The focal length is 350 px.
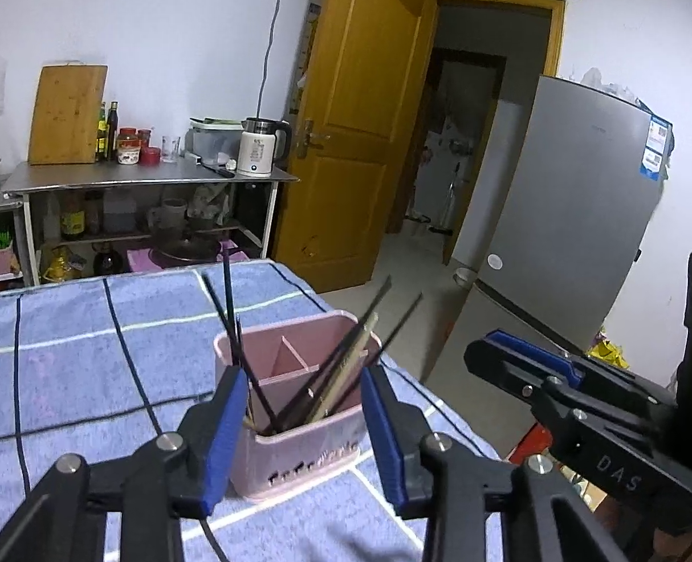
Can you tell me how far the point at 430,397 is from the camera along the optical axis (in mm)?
471

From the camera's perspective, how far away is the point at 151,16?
3.404 ft

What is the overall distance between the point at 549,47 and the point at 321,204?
57.41 inches

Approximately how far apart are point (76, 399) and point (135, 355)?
10.6cm

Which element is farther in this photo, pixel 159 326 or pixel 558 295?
pixel 558 295

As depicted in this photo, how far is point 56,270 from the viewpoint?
3.575ft

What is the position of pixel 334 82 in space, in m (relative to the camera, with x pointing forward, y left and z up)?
(1.450, 0.027, 0.924)

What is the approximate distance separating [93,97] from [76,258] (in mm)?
734

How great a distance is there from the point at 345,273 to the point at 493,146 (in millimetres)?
1750

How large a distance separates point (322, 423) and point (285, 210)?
1462 millimetres

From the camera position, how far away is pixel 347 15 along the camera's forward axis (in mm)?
1287

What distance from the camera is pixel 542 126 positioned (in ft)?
3.029

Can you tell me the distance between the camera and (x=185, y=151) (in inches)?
57.91

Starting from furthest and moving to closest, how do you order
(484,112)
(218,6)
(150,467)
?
1. (484,112)
2. (218,6)
3. (150,467)

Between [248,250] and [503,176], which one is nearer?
[248,250]

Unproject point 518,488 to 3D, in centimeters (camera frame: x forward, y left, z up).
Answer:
(6.6, -4.3, -4.9)

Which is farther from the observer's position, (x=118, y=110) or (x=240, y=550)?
(x=118, y=110)

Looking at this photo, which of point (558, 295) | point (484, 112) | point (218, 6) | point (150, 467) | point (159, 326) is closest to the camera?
point (150, 467)

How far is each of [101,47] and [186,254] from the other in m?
1.033

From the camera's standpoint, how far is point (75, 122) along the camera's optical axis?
101.2 cm

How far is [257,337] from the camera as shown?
1.008 ft

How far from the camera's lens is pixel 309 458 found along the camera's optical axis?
29.2 centimetres

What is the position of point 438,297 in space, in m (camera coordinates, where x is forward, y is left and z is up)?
(2.515, -0.677, -0.121)
